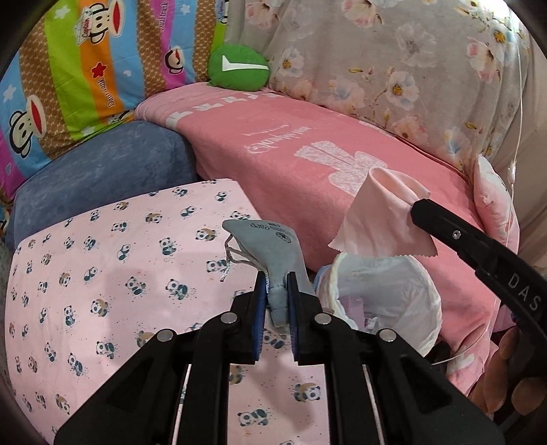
**Using depth, how far is the point at (330, 117) from the point at (415, 107) (inches)? Round it. Use a full sentence.**
The vector from the point at (330, 117) to the point at (415, 107) has a length of 16 inches.

**Which is closest to the camera between the point at (397, 244) and the point at (217, 269)? Use a full sentence.**
Between the point at (397, 244) and the point at (217, 269), the lens is nearest to the point at (397, 244).

**Is it the point at (330, 117) or the point at (207, 156) that's farther from the camera? Use a full sentence.**
Out of the point at (330, 117) and the point at (207, 156), the one further from the camera is the point at (330, 117).

**the point at (232, 289) further than 20 inches from cam**
no

**What distance is the point at (415, 107) from the camera at (inches)? Round it. Use a full sentence.**
The point at (415, 107) appears at a camera distance of 26 inches.

**Looking at this photo, what's the depth of the point at (143, 336) (inches)? Round it. Use a full sentence.**
From where the picture was taken, the point at (143, 336) is about 8 inches away.

